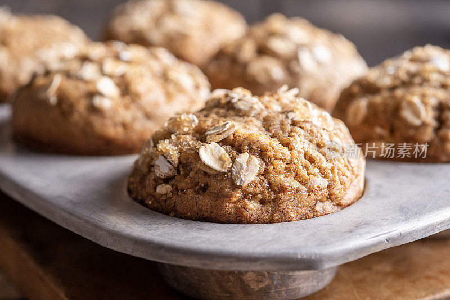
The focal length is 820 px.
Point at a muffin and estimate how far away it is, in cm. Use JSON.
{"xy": [249, 162], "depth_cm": 24.9}
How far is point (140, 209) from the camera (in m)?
0.259
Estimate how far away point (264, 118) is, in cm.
26.5
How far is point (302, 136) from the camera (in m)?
0.258
